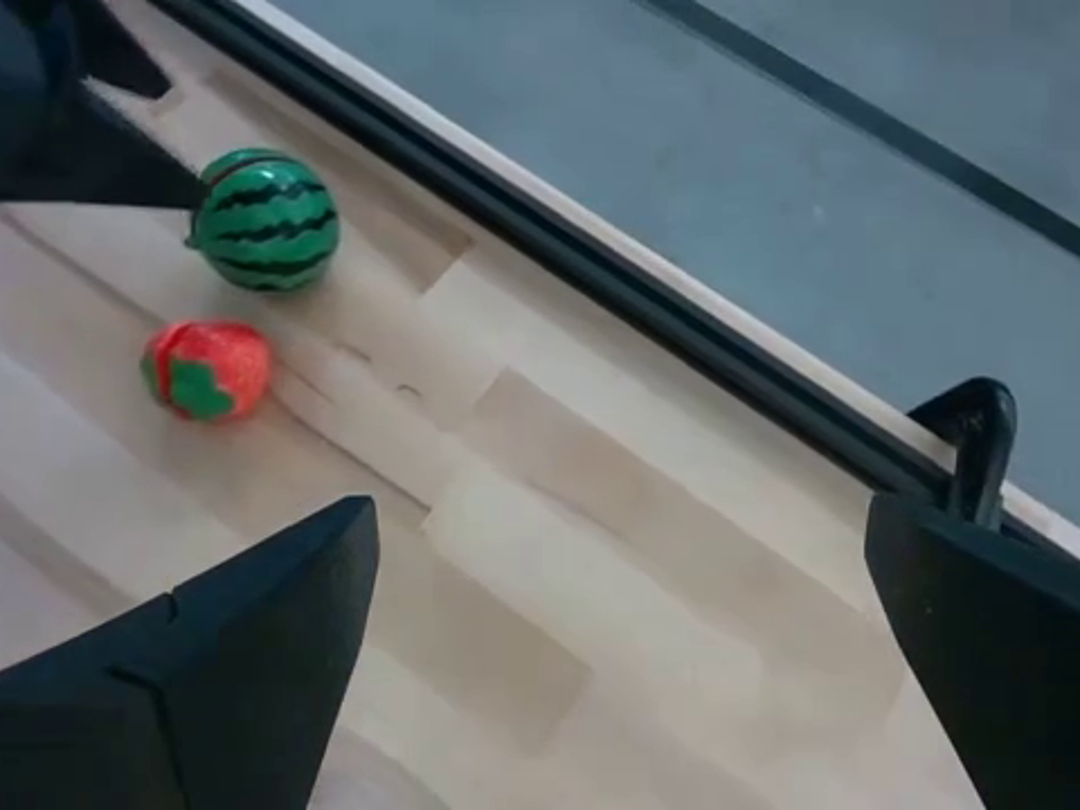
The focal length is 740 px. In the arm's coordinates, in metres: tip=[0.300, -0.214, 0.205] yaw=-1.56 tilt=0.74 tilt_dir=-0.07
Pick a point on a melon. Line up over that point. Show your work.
Melon: pixel (264, 219)
Spot straight below the gripper: (567, 637)
Offset right in the image: about -0.131 m
Offset up in the image: about 0.161 m
Image right, in the arm's axes = (cos(yaw), sin(yaw)) = (cos(-1.56), sin(-1.56)) = (0.011, -1.000)
Image up, in the arm's axes = (-sin(yaw), cos(yaw)) = (1.000, 0.011)
Move = offset right * image right + offset up * image up = -0.131 * (0.011, -1.000) + 0.161 * (1.000, 0.011) = (0.160, 0.133) m
Goal = tip + move = (0.300, -0.214) + (0.160, 0.133) = (0.460, -0.081) m
Length of the move = sqrt(0.160^2 + 0.133^2) = 0.208 m
Lined up before the move (within 0.02 m)? 0.208 >= 0.02, so no
